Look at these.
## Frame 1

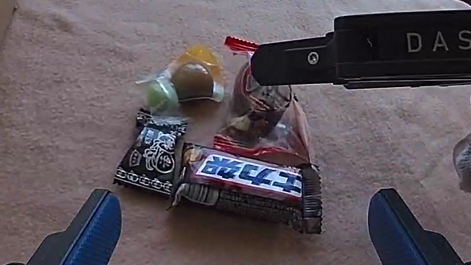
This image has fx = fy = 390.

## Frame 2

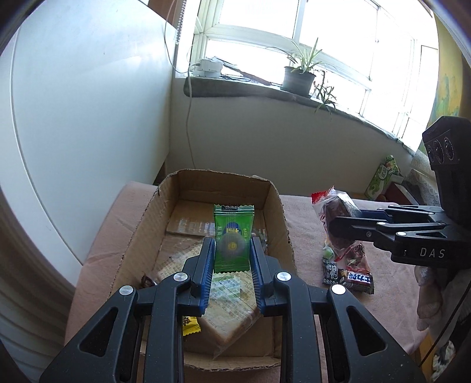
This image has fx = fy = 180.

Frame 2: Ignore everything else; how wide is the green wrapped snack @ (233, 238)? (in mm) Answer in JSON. {"answer_mm": 23}
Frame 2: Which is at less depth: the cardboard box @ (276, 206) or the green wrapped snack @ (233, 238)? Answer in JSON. {"answer": "green wrapped snack"}
